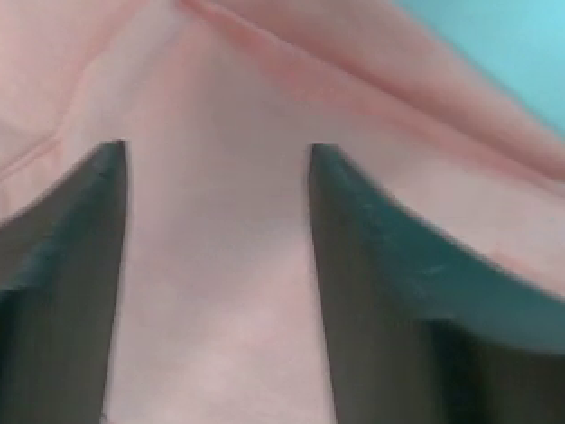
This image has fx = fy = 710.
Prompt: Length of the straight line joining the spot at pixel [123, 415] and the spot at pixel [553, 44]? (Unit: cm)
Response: Roughly 18.3 centimetres

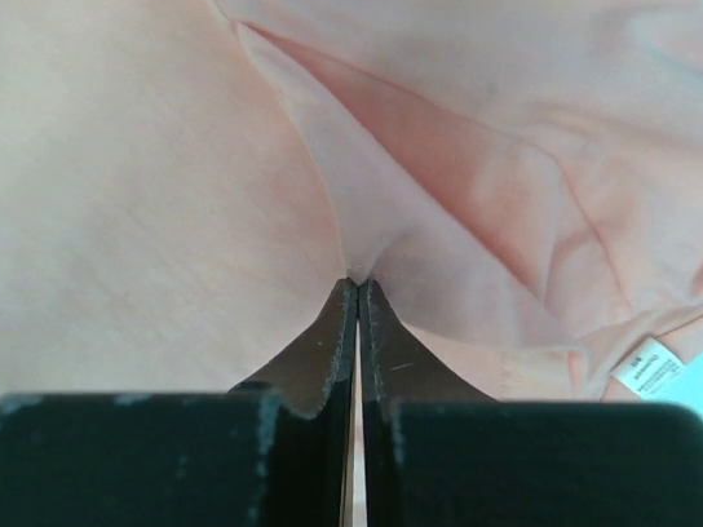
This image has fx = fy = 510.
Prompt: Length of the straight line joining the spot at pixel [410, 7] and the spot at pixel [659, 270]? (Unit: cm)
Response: Roughly 15.2 centimetres

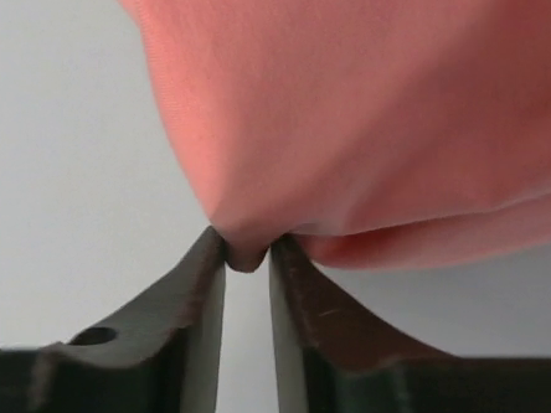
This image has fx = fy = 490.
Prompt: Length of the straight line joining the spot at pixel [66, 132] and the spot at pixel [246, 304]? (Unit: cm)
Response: Roughly 10.9 centimetres

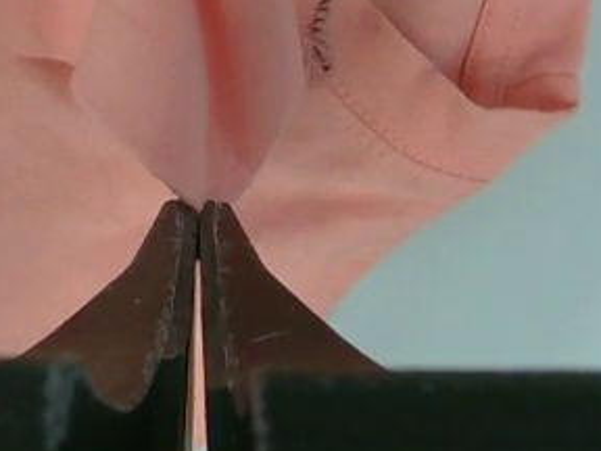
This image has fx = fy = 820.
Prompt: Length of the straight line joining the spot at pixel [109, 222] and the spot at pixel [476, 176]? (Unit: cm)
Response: Roughly 9.6 centimetres

